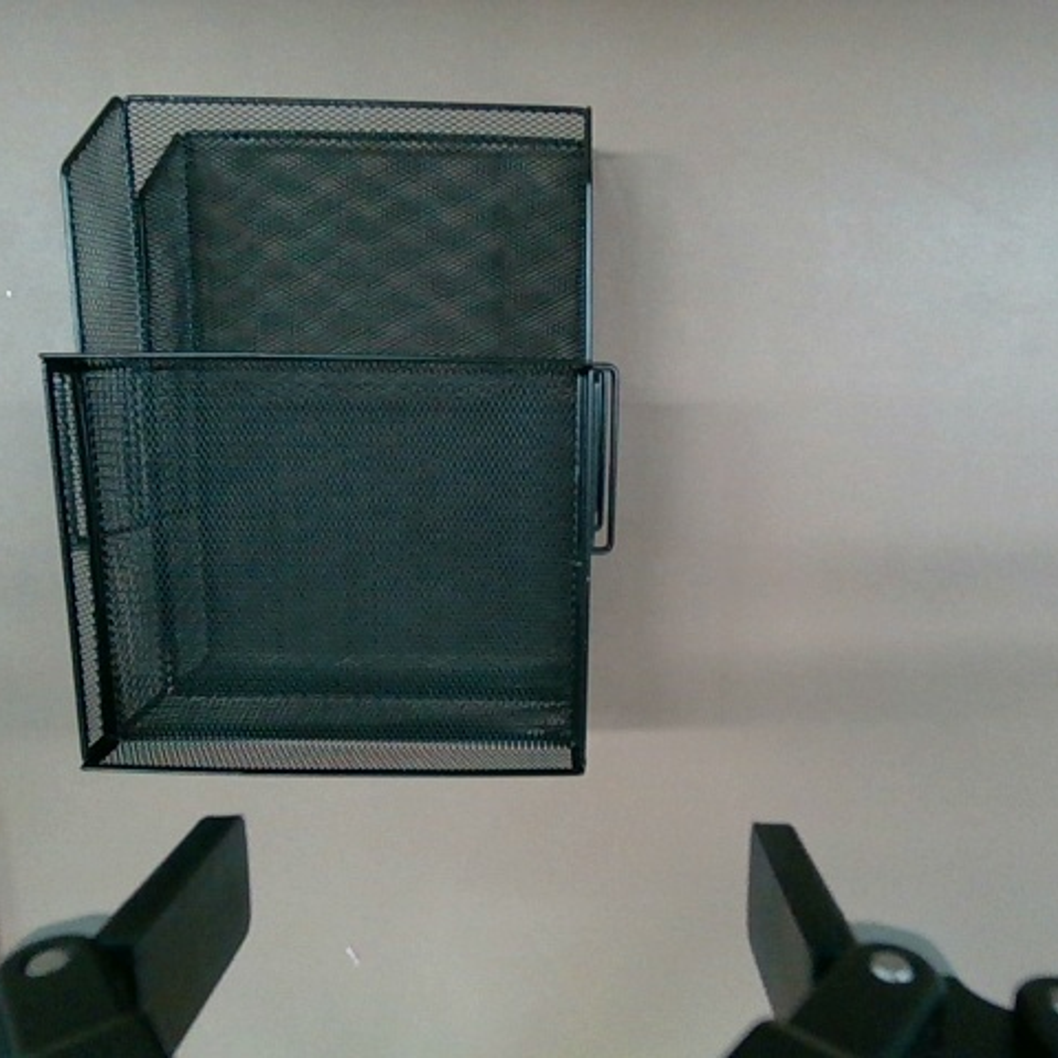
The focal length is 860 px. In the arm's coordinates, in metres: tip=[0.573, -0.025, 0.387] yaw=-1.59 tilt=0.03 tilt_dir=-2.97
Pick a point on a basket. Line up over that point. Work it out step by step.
Basket: pixel (333, 406)
Going straight down, the gripper lands at: (537, 539)
Error right in the picture ~ -0.125 m
Error up in the picture ~ 0.085 m
Picture right, in the arm's axes = (cos(yaw), sin(yaw)) = (cos(-1.59), sin(-1.59)) = (-0.019, -1.000)
Picture up, in the arm's axes = (-sin(yaw), cos(yaw)) = (1.000, -0.019)
Move = error right * picture right + error up * picture up = -0.125 * (-0.019, -1.000) + 0.085 * (1.000, -0.019) = (0.087, 0.123) m
Goal = tip + move = (0.573, -0.025) + (0.087, 0.123) = (0.660, 0.098) m
Distance to move = sqrt(0.087**2 + 0.123**2) = 0.151 m
Lined up already (within 0.02 m)? 0.151 >= 0.02, so no
